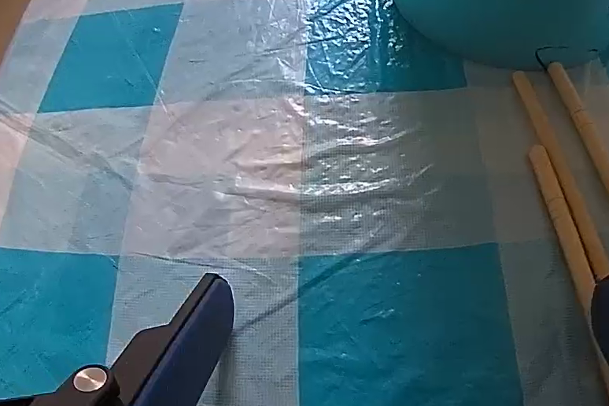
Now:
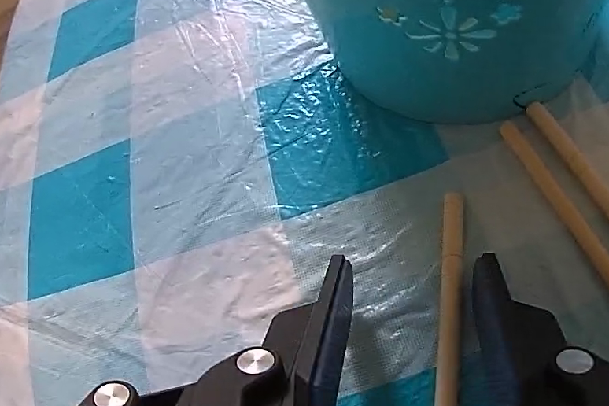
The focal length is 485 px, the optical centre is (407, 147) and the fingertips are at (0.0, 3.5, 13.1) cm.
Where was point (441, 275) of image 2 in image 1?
[433, 175]
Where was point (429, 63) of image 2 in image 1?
out of view
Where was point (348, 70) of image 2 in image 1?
out of view
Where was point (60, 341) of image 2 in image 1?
[56, 152]
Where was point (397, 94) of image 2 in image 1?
[438, 21]
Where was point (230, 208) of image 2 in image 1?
[260, 75]
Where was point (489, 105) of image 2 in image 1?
[513, 51]
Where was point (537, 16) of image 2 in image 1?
out of view
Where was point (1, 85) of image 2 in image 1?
out of view
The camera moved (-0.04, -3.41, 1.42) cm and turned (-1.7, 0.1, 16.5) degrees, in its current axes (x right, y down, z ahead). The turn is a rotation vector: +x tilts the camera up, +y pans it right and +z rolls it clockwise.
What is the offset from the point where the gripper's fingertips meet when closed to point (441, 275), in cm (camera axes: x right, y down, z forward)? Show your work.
Match in image 1: (433, 175)
Lens distortion: small
Corrected for the turn = (433, 175) rotated by (1.7, -0.1, -16.5) degrees = (437, 152)
Parallax in y = 152 − 275 = -123 px
Pixels from centre = 152 − 147 = 5 px
Depth = (focal length × move down − pixels from centre × move ahead) / parallax = (485 × (-3.41) − 5 × 1.42) / (-123) = (-1653.85 − 7.1) / (-123) = -1660.95 / (-123) = 13.5 cm
Right of the camera = (x − centre x) × depth / focal length = (441 − 407) × 13.5 / 485 = 0.9 cm
Down from the camera = (y − centre y) × depth / focal length = (275 − 147) × 13.5 / 485 = 3.6 cm
From the fingertips = (right, down, depth) − fingertips = (0.9, 3.6, 13.5) − (0.0, 3.5, 13.1) = (0.9, 0.1, 0.4) cm
Is that point where the fingertips would close? yes
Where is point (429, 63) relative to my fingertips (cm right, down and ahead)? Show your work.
Match in image 1: out of view, so can't triangulate
Depth by eye ≈ 12.8 cm
Right of the camera = (x − centre x) × depth / focal length = (429 − 407) × 12.8 / 485 = 0.6 cm
Down from the camera = (y − centre y) × depth / focal length = (63 − 147) × 12.8 / 485 = -2.2 cm
From the fingertips = (right, down, depth) − fingertips = (0.6, -2.2, 12.8) − (0.0, 3.5, 13.1) = (0.6, -5.7, -0.3) cm
Is that point where the fingertips would close? no
